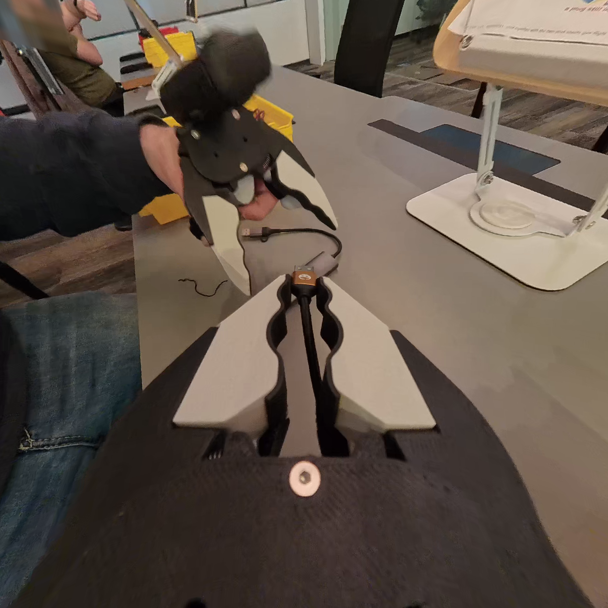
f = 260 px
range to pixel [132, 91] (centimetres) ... 133.6
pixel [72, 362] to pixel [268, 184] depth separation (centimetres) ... 7.4
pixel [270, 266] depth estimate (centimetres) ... 35.3
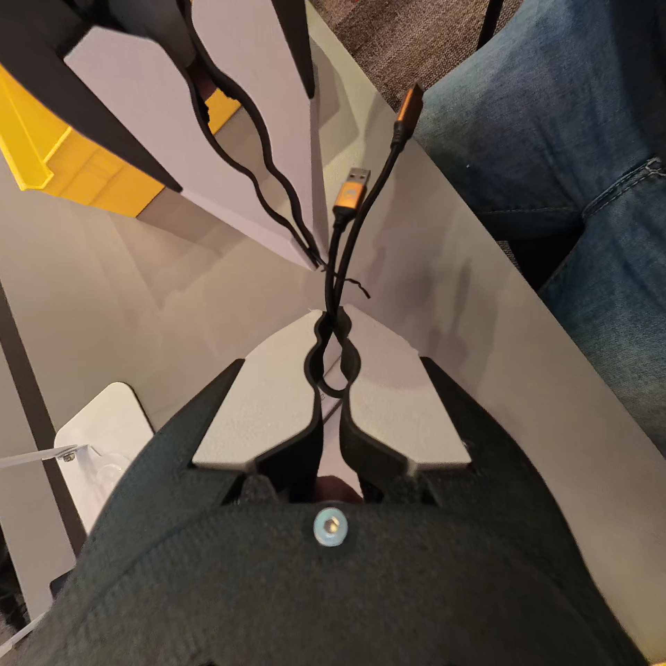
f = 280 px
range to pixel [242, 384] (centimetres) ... 8.4
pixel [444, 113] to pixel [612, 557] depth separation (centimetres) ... 10.7
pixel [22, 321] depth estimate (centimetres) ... 41.2
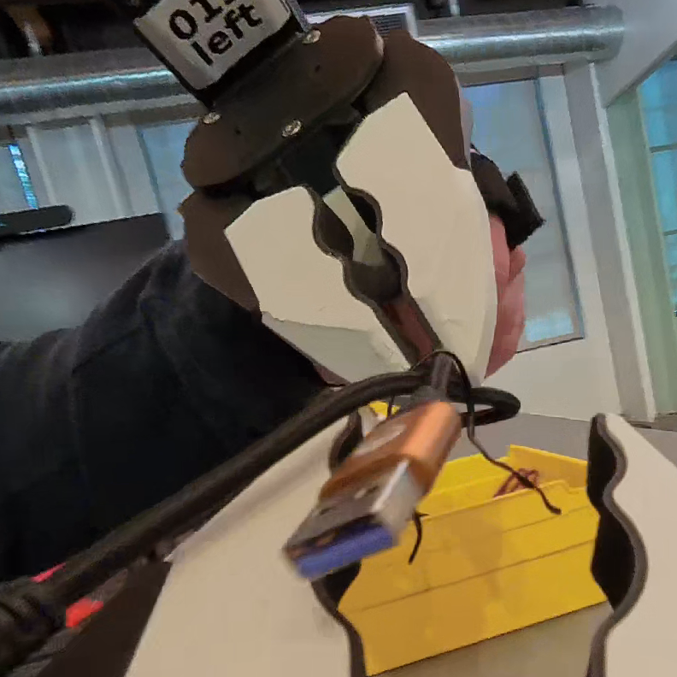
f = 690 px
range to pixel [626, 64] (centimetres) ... 501.2
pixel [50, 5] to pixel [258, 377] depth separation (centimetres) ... 445.9
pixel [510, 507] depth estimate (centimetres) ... 44.4
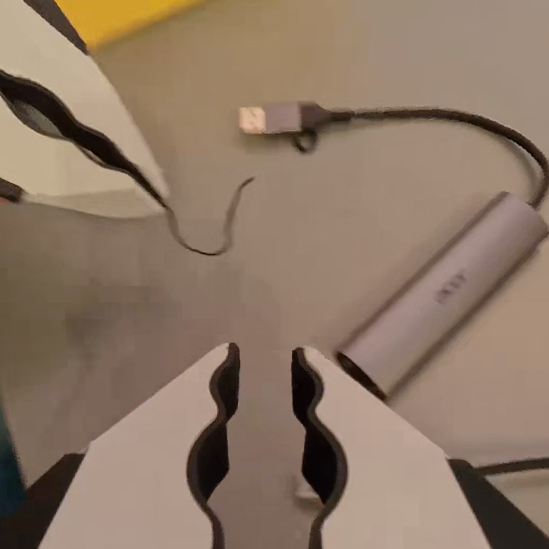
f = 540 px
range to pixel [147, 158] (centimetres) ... 23.6
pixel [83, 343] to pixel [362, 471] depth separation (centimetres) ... 17.2
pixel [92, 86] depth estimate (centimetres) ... 22.6
